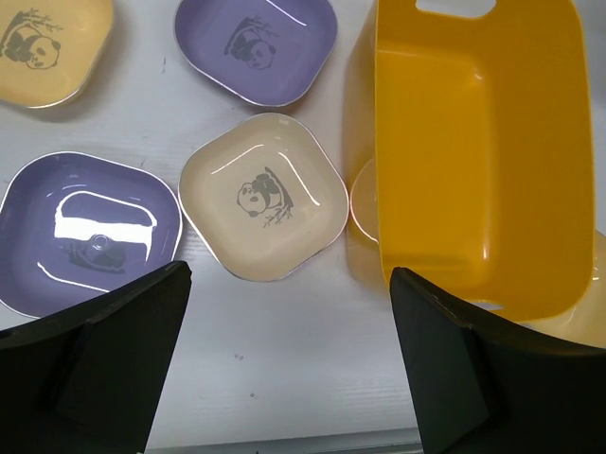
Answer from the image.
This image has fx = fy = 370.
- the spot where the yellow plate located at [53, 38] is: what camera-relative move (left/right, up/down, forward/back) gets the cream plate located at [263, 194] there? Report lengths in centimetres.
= 19.4 left, then 14.4 up, then 3.5 back
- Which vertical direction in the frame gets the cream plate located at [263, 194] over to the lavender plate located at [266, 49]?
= up
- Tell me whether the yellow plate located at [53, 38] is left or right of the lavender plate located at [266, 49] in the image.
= left
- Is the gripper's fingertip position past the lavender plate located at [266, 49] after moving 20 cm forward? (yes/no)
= No
